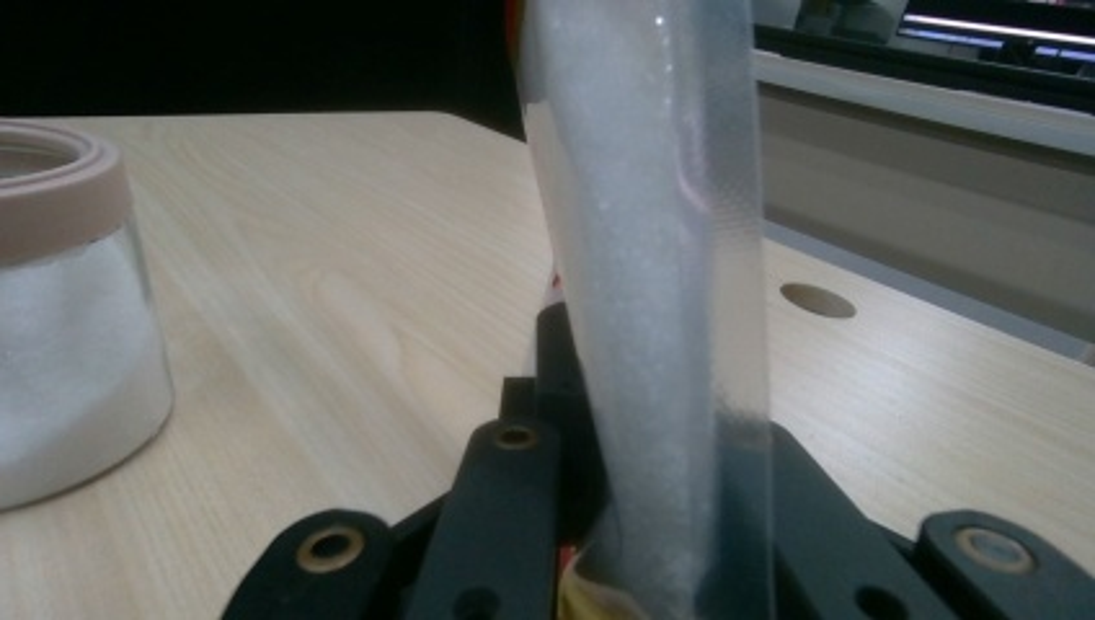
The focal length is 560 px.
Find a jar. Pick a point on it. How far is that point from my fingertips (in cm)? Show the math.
Where the fingertips would meet: at (590, 342), depth: about 11.2 cm
Jar: at (58, 321), depth: about 14.7 cm
Ahead = object depth - fingertip depth = 14.7 - 11.2 = 3.5 cm
Right of the fingertips: about -13.8 cm
Down from the fingertips: about -0.3 cm
Distance = sqrt(ahead^2 + right^2 + down^2) = sqrt(3.5^2 + (-13.8)^2 + (-0.3)^2) = 14.2 cm
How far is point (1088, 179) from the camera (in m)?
0.971
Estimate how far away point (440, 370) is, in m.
0.250
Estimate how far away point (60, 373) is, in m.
0.152
